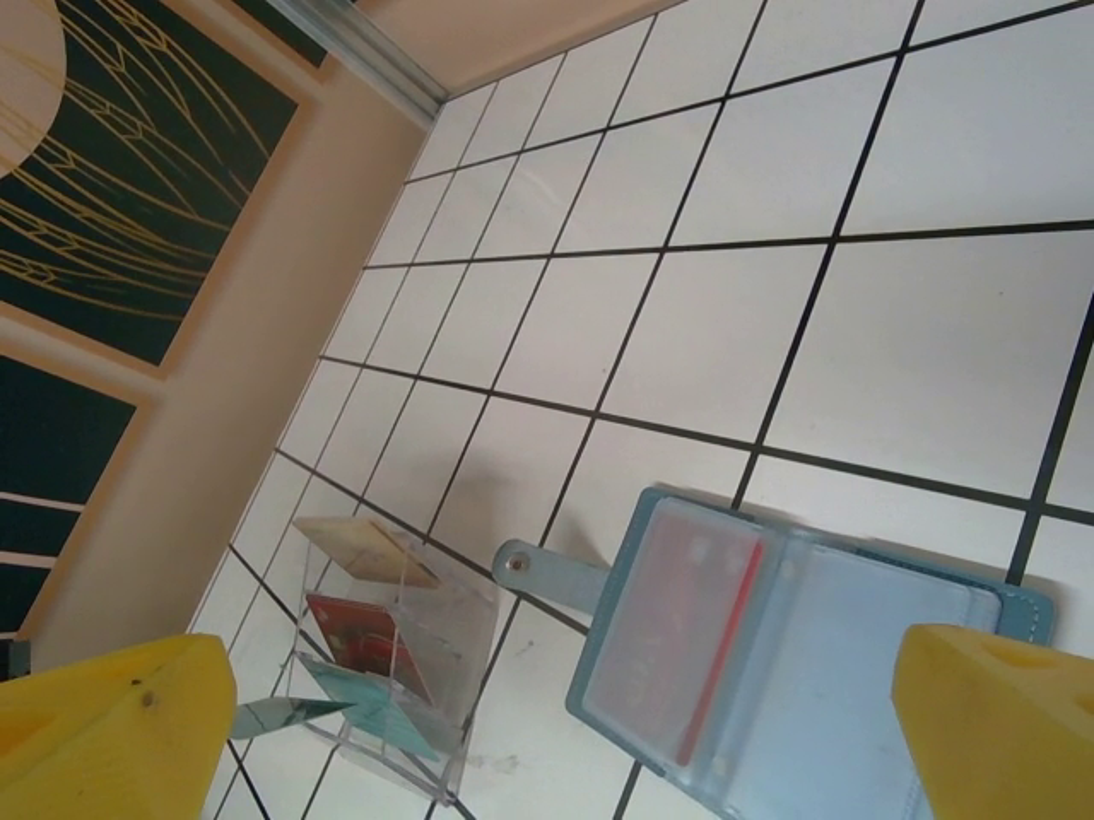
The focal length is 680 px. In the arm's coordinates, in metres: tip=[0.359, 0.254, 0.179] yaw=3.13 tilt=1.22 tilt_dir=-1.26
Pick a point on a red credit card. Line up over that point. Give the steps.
Red credit card: pixel (667, 648)
Going straight down, the gripper lands at: (947, 786)
Error right in the picture ≈ -0.082 m
Error up in the picture ≈ 0.056 m
Picture right, in the arm's axes = (cos(yaw), sin(yaw)) = (cos(3.13), sin(3.13)) = (-1.000, 0.012)
Picture up, in the arm's axes = (-sin(yaw), cos(yaw)) = (-0.012, -1.000)
Move = error right × picture right + error up × picture up = -0.082 × (-1.000, 0.012) + 0.056 × (-0.012, -1.000) = (0.081, -0.057) m
Goal = tip + move = (0.359, 0.254) + (0.081, -0.057) = (0.440, 0.197) m
Length of the move = √(0.081² + (-0.057)²) = 0.099 m
Lined up to begin with (within 0.02 m)? 0.099 ≥ 0.02, so no
